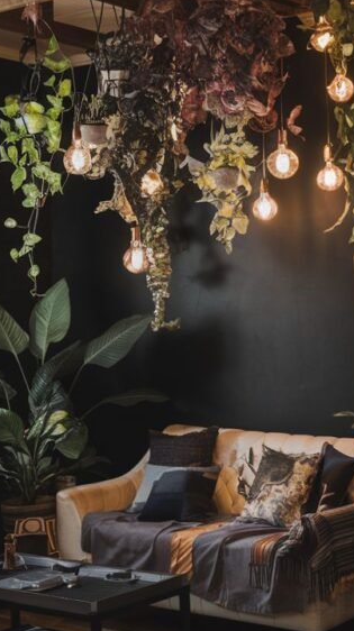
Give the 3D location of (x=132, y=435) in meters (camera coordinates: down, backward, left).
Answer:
(0.73, -6.85, 0.27)

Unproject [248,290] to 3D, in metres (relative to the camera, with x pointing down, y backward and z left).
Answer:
(-0.14, -6.24, -0.40)

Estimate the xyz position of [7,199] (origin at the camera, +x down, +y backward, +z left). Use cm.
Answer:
(-71, -692, 104)

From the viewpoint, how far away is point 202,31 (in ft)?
16.4

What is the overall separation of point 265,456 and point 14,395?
157 centimetres

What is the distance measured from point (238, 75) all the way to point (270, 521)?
6.80ft

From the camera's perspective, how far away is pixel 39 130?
5980 millimetres

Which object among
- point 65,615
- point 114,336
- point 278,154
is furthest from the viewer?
point 114,336

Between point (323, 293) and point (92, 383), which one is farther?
point (92, 383)

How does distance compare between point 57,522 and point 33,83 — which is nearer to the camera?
point 57,522

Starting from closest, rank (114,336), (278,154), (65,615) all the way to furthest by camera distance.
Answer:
1. (65,615)
2. (278,154)
3. (114,336)

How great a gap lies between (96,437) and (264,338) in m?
1.48

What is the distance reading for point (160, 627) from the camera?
5.61m

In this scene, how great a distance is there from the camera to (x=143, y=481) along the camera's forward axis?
19.7 feet

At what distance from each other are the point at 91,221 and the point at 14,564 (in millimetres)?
2701

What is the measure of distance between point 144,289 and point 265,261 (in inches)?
37.6

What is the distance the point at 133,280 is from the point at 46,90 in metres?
1.36

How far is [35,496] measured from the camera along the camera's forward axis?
20.5 feet

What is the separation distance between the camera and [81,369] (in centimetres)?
672

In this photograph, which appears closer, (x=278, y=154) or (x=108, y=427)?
(x=278, y=154)

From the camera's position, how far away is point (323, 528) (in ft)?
16.1

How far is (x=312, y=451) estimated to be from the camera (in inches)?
223

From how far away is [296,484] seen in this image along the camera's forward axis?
537 centimetres
